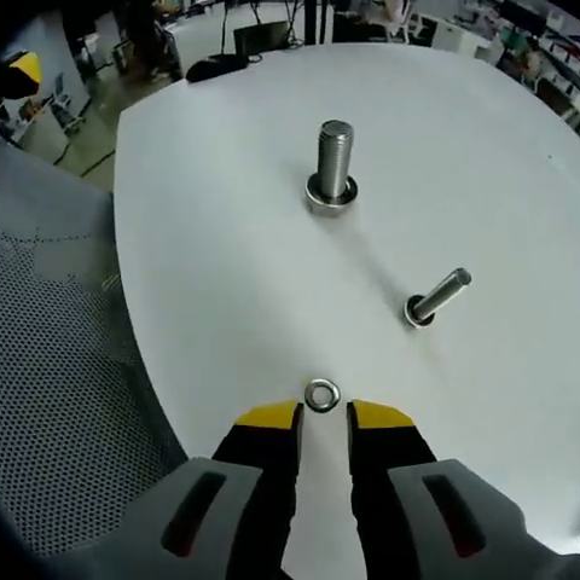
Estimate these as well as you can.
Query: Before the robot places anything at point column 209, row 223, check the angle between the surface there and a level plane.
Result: Approximately 0°
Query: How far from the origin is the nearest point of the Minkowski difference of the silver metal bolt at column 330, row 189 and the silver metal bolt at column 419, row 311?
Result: Approximately 0.072 meters
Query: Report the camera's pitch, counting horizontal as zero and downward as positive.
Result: Approximately 68°
